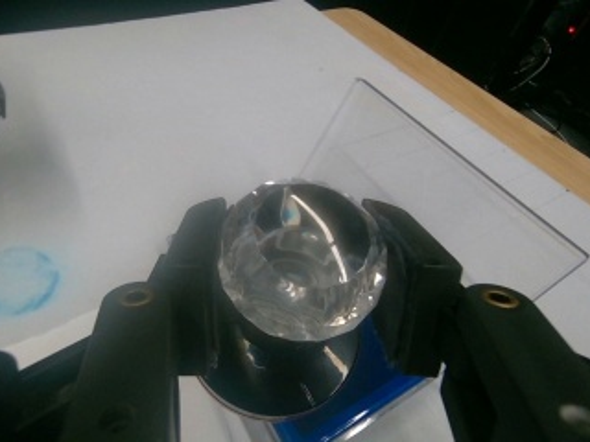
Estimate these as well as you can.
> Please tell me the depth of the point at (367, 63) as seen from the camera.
438 millimeters.
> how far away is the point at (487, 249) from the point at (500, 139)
255 millimeters.
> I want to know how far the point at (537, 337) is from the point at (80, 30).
470 millimeters.
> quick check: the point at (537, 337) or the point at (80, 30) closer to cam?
The point at (537, 337).
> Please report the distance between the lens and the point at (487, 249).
194 millimeters.
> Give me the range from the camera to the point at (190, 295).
75 millimeters.
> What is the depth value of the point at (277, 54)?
420 millimeters.
